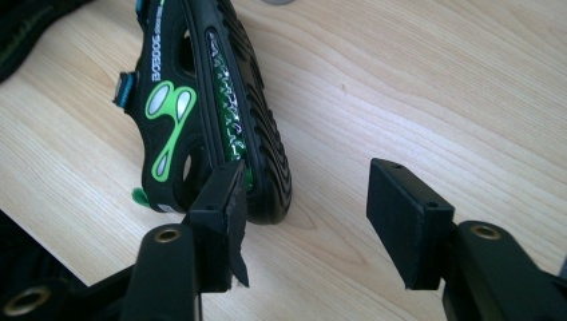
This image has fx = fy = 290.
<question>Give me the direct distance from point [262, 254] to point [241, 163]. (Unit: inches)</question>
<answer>Roughly 4.4 in.</answer>
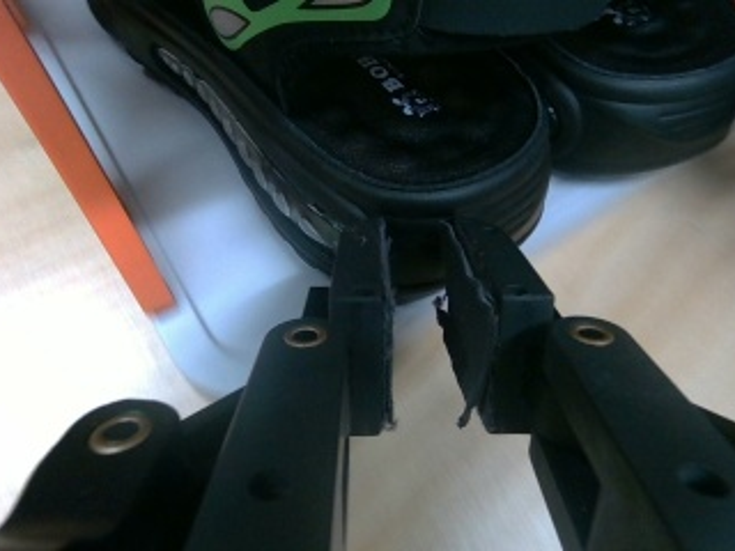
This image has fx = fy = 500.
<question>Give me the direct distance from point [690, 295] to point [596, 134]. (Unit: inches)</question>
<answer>Roughly 2.2 in.</answer>
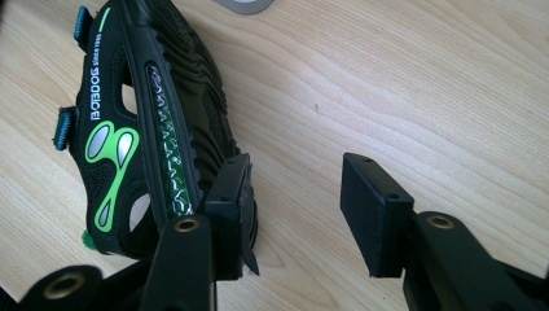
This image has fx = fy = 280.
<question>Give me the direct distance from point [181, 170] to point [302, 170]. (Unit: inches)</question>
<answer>Roughly 3.6 in.</answer>
